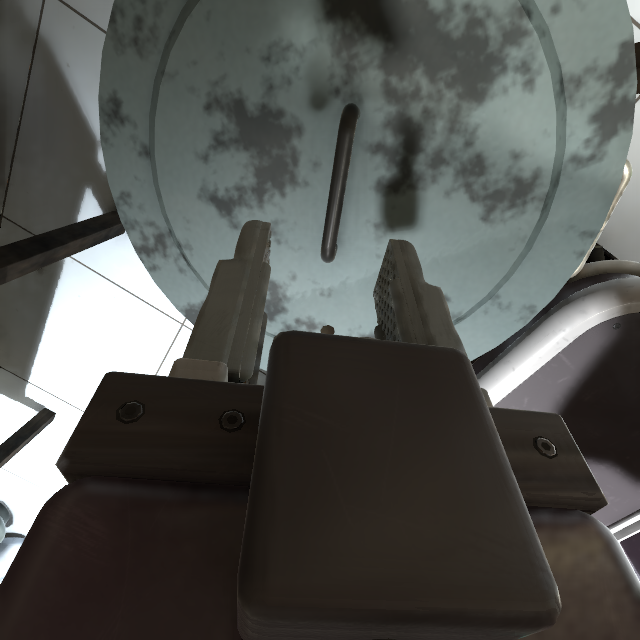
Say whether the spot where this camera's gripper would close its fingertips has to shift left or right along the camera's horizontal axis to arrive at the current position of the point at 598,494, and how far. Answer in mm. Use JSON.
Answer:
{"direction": "right", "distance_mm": 48}

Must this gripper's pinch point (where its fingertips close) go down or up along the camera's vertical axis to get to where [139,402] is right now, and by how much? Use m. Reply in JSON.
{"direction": "down", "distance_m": 0.040}

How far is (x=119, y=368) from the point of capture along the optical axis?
0.874 metres

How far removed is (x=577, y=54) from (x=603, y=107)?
0.037 metres

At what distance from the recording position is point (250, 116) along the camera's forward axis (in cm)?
25.4

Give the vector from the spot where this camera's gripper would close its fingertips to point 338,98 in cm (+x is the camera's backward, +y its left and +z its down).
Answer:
(-8.5, -1.0, -11.7)

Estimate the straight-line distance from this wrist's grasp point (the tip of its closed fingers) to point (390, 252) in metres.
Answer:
0.028

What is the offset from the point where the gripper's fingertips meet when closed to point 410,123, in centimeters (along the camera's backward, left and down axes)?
(-8.6, -5.6, -10.2)

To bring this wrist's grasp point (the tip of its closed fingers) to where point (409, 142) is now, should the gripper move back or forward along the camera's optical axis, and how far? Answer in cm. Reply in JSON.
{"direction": "forward", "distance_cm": 9.1}

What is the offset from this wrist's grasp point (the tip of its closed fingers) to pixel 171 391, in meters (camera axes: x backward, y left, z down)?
(0.085, 0.030, 0.039)

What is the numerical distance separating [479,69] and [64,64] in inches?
26.65

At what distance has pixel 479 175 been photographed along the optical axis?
0.253 meters

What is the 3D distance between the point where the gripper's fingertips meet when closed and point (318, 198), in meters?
0.129

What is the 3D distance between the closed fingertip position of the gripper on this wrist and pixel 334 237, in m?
0.093

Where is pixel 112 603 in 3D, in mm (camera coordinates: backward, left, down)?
(-46, 26, 35)

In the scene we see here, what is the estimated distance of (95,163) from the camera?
664 millimetres

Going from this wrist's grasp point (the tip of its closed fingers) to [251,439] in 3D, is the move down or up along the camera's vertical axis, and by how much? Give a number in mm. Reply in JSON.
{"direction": "down", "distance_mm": 46}

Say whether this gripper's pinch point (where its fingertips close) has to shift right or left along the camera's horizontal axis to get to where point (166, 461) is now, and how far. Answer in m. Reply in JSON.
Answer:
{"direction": "left", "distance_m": 0.027}

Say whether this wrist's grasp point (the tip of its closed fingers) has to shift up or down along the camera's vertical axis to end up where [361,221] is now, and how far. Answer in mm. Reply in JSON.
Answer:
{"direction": "up", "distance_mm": 47}

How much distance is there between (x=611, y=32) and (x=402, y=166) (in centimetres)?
13.8
